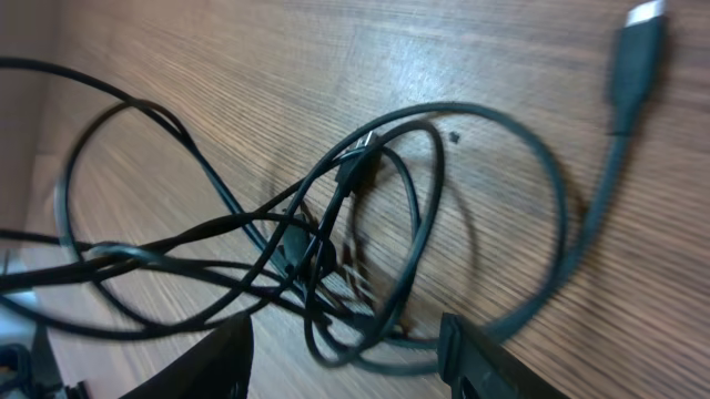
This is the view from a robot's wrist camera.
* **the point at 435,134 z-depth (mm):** 157
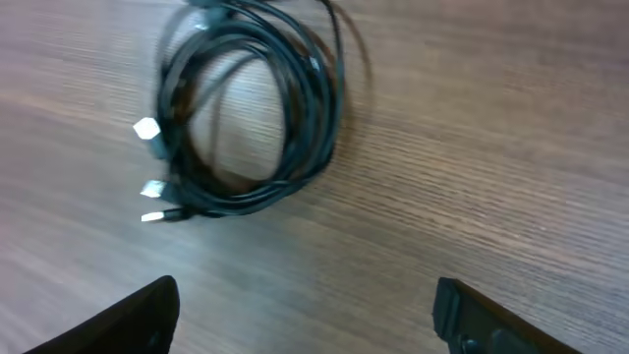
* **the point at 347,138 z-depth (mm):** 194
